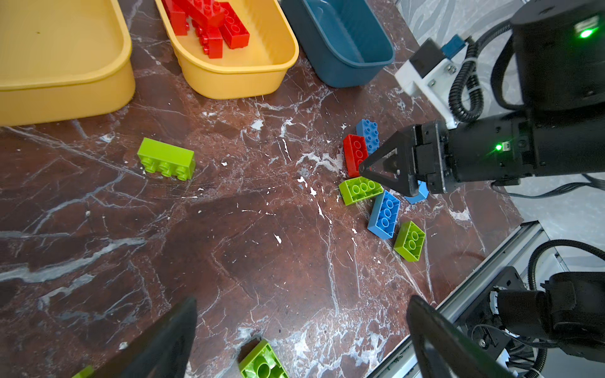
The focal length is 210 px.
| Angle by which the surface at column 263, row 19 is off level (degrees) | 82 |
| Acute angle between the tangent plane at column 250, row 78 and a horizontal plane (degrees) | 80 |
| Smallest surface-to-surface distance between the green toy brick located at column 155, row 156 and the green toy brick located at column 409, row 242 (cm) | 28.9 |
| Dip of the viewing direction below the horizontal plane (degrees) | 59 |
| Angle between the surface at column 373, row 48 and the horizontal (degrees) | 85 |
